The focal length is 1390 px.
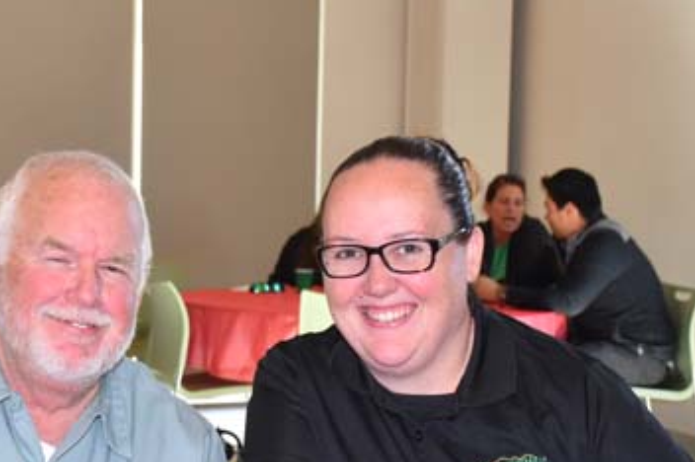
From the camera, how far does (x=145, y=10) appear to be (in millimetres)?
8936

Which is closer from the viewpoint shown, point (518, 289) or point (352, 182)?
point (352, 182)

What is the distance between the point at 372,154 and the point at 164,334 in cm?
404

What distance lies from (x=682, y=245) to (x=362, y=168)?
6299 millimetres

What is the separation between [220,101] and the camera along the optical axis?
9218 mm

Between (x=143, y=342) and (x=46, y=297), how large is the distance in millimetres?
4766

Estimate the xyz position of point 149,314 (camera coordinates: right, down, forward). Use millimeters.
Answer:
(-931, 393, 6494)

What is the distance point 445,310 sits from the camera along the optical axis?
2.02m

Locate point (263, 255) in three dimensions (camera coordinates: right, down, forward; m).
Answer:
(-0.56, 0.17, 9.37)

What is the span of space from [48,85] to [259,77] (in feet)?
4.85

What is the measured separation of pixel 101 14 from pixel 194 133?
3.19 ft

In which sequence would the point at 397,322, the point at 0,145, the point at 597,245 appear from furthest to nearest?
the point at 0,145 > the point at 597,245 > the point at 397,322

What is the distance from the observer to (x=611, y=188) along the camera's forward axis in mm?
8579

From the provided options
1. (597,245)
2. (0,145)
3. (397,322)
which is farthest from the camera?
(0,145)

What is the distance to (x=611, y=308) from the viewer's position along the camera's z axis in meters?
6.43

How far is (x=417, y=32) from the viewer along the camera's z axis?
969cm

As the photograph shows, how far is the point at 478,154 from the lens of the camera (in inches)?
365

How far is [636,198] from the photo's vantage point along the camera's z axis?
838cm

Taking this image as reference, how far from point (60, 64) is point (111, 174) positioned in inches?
266

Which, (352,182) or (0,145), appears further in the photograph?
(0,145)

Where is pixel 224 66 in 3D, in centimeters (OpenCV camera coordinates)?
(-82, -109, 923)

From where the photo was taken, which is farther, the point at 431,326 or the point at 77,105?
the point at 77,105

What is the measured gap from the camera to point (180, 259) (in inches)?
358
